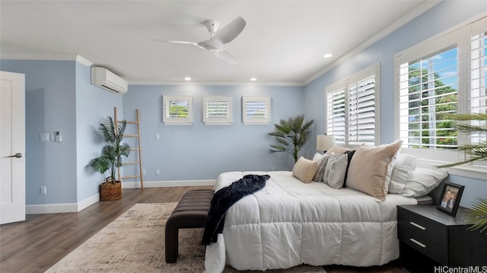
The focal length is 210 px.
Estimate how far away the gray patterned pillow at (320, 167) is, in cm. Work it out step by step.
Endpoints: (323, 156), (317, 182)
Physical span ≈ 34.0 cm
Apparent span = sqrt((323 - 317)^2 + (182 - 156)^2) = 27 px
Depth = focal length * physical span / apparent span = 210 * 34.0 / 27 = 264.4 cm
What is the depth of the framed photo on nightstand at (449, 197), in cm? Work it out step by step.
Endpoints: (455, 183), (446, 213)
Physical span ≈ 24.8 cm
Apparent span = sqrt((455 - 446)^2 + (213 - 183)^2) = 31 px
Depth = focal length * physical span / apparent span = 210 * 24.8 / 31 = 168.0 cm
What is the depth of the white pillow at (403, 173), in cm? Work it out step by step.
Endpoints: (408, 154), (395, 193)
Physical span ≈ 41.4 cm
Apparent span = sqrt((408 - 395)^2 + (193 - 154)^2) = 41 px
Depth = focal length * physical span / apparent span = 210 * 41.4 / 41 = 212.0 cm
